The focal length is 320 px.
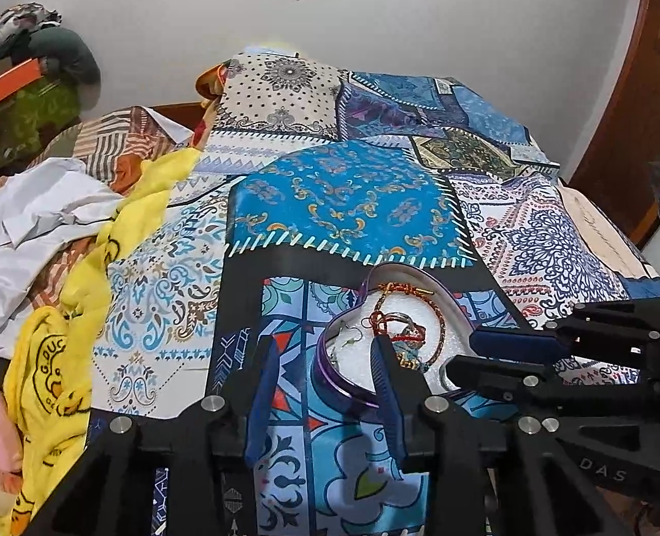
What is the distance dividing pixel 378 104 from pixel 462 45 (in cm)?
108.6

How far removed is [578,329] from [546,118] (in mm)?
2073

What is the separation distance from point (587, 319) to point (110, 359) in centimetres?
32.4

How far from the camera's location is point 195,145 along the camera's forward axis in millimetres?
555

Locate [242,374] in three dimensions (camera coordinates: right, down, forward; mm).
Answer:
(-27, 34, 93)

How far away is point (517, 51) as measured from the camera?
1.153 m

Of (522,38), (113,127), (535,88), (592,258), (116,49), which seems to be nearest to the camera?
(592,258)

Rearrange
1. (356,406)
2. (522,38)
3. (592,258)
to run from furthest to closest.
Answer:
(522,38) → (592,258) → (356,406)

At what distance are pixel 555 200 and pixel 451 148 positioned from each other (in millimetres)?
216

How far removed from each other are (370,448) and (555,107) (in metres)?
2.181

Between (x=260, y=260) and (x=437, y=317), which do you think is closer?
(x=437, y=317)

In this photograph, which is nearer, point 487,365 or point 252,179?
point 487,365

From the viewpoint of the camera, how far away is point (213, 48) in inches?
42.45

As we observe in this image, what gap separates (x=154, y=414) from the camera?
0.171 metres

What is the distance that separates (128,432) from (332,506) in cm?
11.2

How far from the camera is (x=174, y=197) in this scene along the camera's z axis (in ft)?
1.135

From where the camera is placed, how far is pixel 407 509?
0.121 meters

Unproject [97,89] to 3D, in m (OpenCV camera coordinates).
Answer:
(-1.152, -0.884, 1.050)

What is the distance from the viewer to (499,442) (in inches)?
2.48

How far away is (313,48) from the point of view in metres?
1.159

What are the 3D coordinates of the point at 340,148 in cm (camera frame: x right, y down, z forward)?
(1.3, -14.9, 37.3)

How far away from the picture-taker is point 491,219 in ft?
1.014
